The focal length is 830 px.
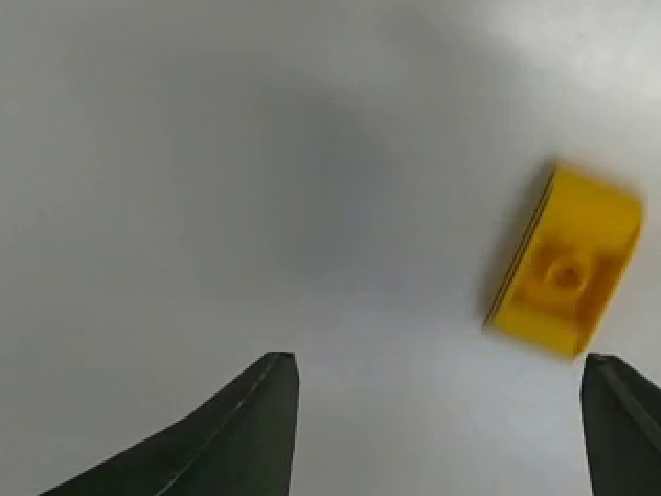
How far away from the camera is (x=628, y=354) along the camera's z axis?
0.924ft

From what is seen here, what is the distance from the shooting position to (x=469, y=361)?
0.29m

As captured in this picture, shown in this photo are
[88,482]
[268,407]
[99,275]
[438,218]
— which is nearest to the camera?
[88,482]

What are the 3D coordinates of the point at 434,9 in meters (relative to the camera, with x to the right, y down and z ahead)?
(0.033, -0.075, 0.257)

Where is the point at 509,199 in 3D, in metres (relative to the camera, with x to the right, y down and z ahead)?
(0.060, -0.016, 0.271)

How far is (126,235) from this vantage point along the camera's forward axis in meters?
0.29

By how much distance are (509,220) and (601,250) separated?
1.35 inches

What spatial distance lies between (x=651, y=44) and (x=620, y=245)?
0.07 meters

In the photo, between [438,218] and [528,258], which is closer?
[528,258]

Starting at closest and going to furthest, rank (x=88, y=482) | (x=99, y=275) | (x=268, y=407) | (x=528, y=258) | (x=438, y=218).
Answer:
(x=88, y=482) < (x=268, y=407) < (x=528, y=258) < (x=438, y=218) < (x=99, y=275)

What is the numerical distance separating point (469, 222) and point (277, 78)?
7.9cm

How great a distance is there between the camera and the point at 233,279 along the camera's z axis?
0.962 ft

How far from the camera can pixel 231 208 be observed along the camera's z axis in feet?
0.94

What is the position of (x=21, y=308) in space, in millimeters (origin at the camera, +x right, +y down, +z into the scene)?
(-107, 21, 307)

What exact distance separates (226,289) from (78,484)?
0.679ft

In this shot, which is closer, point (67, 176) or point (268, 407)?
point (268, 407)

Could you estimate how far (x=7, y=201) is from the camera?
11.63 inches

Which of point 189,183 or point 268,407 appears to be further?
point 189,183

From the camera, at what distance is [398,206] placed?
277 millimetres

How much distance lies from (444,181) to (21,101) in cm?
14.0

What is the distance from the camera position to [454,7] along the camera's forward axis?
25.6 cm

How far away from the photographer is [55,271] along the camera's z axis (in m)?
0.30
